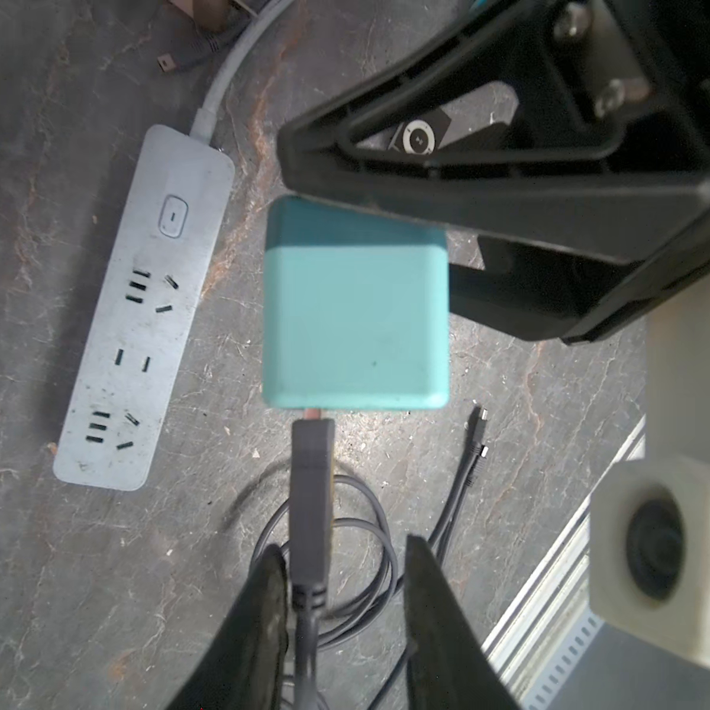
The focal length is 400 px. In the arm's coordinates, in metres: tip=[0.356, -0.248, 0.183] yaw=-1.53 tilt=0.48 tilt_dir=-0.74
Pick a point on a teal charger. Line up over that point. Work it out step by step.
Teal charger: at (354, 325)
Where the gripper would land: (249, 393)
Error right in the image ~ 0.002 m
Error up in the image ~ 0.055 m
Image right, in the arm's axes = (cos(yaw), sin(yaw)) = (cos(-1.53), sin(-1.53)) = (0.041, -0.999)
Image up, in the arm's axes = (-sin(yaw), cos(yaw)) = (0.999, 0.041)
Move = error right * image right + error up * image up = 0.002 * (0.041, -0.999) + 0.055 * (0.999, 0.041) = (0.055, 0.000) m
New position = tip + move = (0.356, -0.248) + (0.055, 0.000) = (0.411, -0.248) m
Distance to move = sqrt(0.055**2 + 0.000**2) = 0.055 m
Lined up to begin with (within 0.02 m)? 0.055 >= 0.02, so no
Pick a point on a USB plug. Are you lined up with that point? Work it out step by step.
USB plug: at (312, 486)
Where the gripper would land: (249, 393)
Error right in the image ~ -0.007 m (as if seen from straight overhead; perspective puts the point's pixel right of the landing spot)
Error up in the image ~ 0.021 m (as if seen from straight overhead; perspective puts the point's pixel below the landing spot)
Image right, in the arm's axes = (cos(yaw), sin(yaw)) = (cos(-1.53), sin(-1.53)) = (0.041, -0.999)
Image up, in the arm's axes = (-sin(yaw), cos(yaw)) = (0.999, 0.041)
Move = error right * image right + error up * image up = -0.007 * (0.041, -0.999) + 0.021 * (0.999, 0.041) = (0.021, 0.008) m
New position = tip + move = (0.356, -0.248) + (0.021, 0.008) = (0.377, -0.240) m
Distance to move = sqrt(0.021**2 + 0.008**2) = 0.022 m
Lined up (within 0.02 m)? 0.022 >= 0.02, so no
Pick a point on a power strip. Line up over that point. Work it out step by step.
Power strip: at (142, 306)
Where the gripper would land: (249, 393)
Error right in the image ~ -0.055 m
Error up in the image ~ 0.053 m
Image right, in the arm's axes = (cos(yaw), sin(yaw)) = (cos(-1.53), sin(-1.53)) = (0.041, -0.999)
Image up, in the arm's axes = (-sin(yaw), cos(yaw)) = (0.999, 0.041)
Move = error right * image right + error up * image up = -0.055 * (0.041, -0.999) + 0.053 * (0.999, 0.041) = (0.051, 0.057) m
New position = tip + move = (0.356, -0.248) + (0.051, 0.057) = (0.407, -0.191) m
Distance to move = sqrt(0.051**2 + 0.057**2) = 0.076 m
Lined up to begin with (within 0.02 m)? 0.076 >= 0.02, so no
